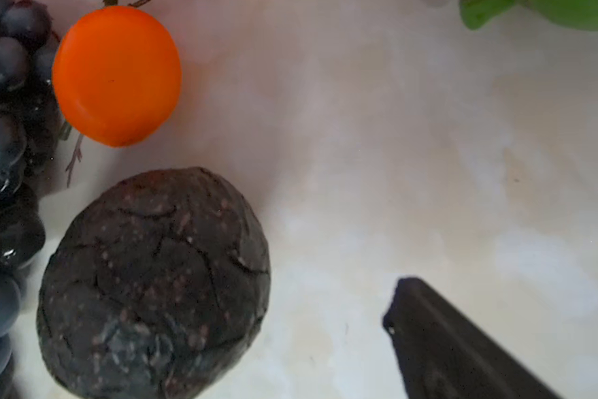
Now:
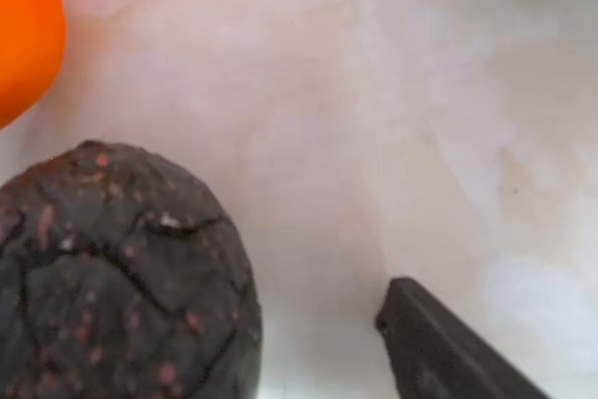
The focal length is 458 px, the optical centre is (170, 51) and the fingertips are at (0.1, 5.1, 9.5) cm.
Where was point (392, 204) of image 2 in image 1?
[423, 191]
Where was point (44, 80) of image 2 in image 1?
[169, 108]
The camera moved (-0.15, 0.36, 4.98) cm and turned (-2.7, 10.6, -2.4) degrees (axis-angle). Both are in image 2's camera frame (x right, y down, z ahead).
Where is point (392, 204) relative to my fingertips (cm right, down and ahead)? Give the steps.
Match in image 1: (423, 191)
Lens distortion: small
With the camera's turn undone = (423, 191) rotated by (2.7, -10.6, 2.4) degrees = (314, 166)
Shift in x = 314 − 392 = -78 px
Pixels from centre = 314 − 170 = 144 px
Depth = (focal length × move right − pixels from centre × move ahead) ÷ shift = (458 × (-0.15) − 144 × 4.98) ÷ (-78) = (-68.7 − 717.12) ÷ (-78) = -785.82 ÷ (-78) = 10.1 cm
Right of the camera ≈ 4.9 cm
Down from the camera ≈ 3.2 cm
From the fingertips = (right, down, depth) − fingertips = (4.9, 3.2, 10.1) − (0.1, 5.1, 9.5) = (4.8, -1.9, 0.6) cm
Would the fingertips close on that exact spot? maybe
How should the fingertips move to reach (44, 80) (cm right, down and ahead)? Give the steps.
Match in image 1: (169, 108)
Lens distortion: small
With the camera's turn undone = (169, 108) rotated by (2.7, -10.6, 2.4) degrees = (81, 85)
Shift in x = 81 − 44 = 37 px
Pixels from centre = 81 − 170 = -89 px
Depth = (focal length × move right − pixels from centre × move ahead) ÷ shift = (458 × (-0.15) − (-89) × 4.98) ÷ 37 = (-68.7 − (-443.22)) ÷ 37 = 374.52 ÷ 37 = 10.1 cm
Right of the camera = (x − centre x) × depth ÷ focal length = (44 − 170) × 10.1 ÷ 458 = -2.8 cm
Down from the camera = (y − centre y) × depth ÷ focal length = (80 − 51) × 10.1 ÷ 458 = 0.6 cm
From the fingertips = (right, down, depth) − fingertips = (-2.8, 0.6, 10.1) − (0.1, 5.1, 9.5) = (-2.9, -4.5, 0.6) cm
Would the fingertips close on that exact spot? no
